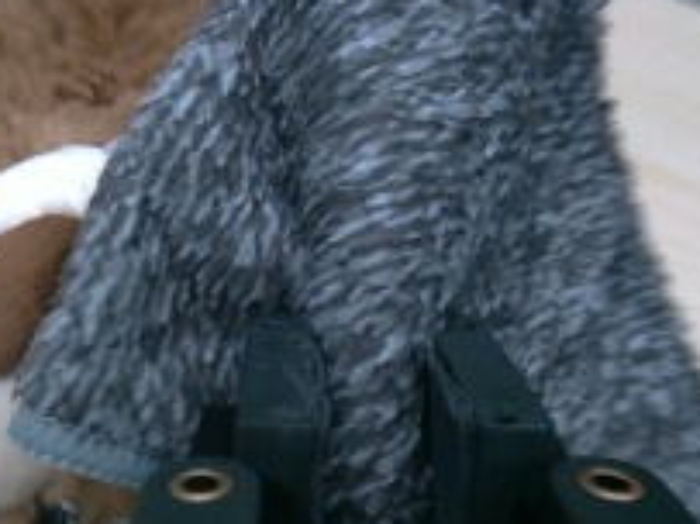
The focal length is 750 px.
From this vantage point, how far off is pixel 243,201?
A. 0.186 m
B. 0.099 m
B.
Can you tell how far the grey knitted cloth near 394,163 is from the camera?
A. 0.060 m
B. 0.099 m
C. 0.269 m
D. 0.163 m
B.
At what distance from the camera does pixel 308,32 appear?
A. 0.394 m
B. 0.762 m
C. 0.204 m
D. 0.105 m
D.
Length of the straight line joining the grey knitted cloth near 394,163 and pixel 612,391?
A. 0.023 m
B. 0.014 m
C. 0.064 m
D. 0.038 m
C.
